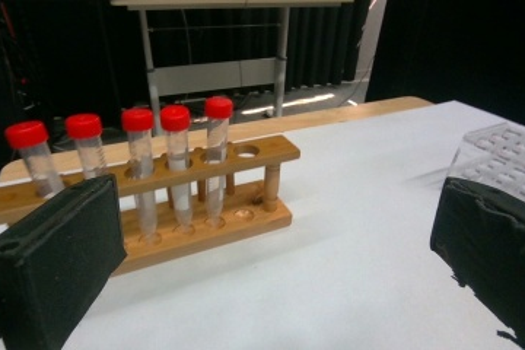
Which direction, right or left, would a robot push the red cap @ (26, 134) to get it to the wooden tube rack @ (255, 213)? right
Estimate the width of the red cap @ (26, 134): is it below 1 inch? Yes
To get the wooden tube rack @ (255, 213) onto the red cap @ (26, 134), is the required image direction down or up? up
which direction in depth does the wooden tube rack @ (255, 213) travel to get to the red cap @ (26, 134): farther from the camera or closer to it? closer
